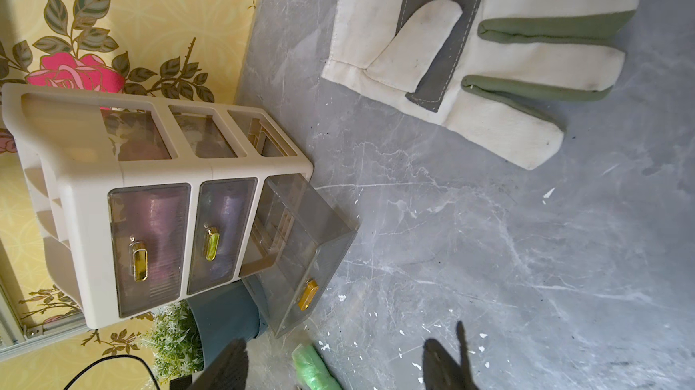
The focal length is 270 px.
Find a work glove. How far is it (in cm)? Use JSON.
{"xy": [476, 63], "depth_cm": 21.4}
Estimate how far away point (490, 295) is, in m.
0.235
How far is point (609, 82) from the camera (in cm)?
15.9
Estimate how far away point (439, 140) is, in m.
0.251
